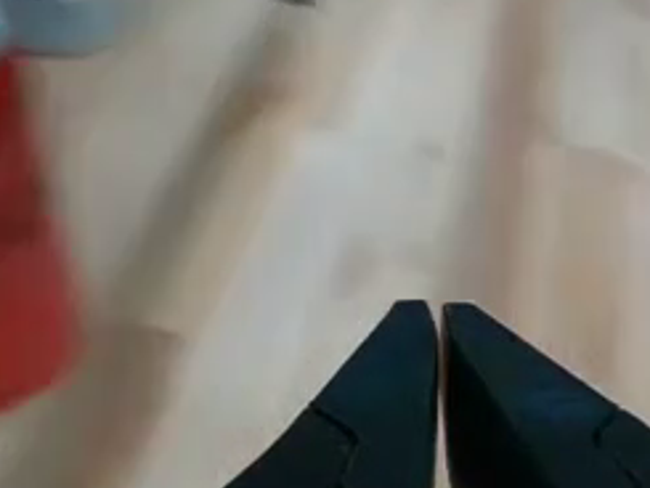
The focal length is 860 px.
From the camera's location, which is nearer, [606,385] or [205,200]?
[606,385]

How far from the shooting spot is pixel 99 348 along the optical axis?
353 millimetres

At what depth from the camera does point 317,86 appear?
0.491 meters

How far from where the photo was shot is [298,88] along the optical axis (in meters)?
0.488

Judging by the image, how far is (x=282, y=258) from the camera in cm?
39.2

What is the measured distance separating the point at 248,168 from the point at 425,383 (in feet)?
1.184

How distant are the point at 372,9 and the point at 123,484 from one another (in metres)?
0.358

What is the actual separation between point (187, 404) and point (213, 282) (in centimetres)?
6.3

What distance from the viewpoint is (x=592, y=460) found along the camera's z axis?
6.6cm

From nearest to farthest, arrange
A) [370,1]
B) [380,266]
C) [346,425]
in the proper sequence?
[346,425] → [380,266] → [370,1]

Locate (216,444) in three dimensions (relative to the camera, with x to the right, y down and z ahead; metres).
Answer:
(-0.040, 0.073, 0.324)

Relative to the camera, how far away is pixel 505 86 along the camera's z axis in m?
0.500

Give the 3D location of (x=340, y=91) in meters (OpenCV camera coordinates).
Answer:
(0.010, -0.088, 0.488)

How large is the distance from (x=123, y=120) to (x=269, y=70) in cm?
13.5

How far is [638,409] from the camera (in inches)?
13.43

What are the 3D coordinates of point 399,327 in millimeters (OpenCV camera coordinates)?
(8, 9, 97)

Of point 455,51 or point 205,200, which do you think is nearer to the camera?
point 205,200

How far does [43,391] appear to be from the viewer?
0.286 metres

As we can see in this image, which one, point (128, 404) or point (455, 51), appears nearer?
point (128, 404)

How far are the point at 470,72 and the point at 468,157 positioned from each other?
0.081 metres

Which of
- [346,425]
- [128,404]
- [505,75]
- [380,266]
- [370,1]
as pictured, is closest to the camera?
[346,425]

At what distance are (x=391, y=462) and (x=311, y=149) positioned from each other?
388 millimetres

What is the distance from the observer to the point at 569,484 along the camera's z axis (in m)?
0.063
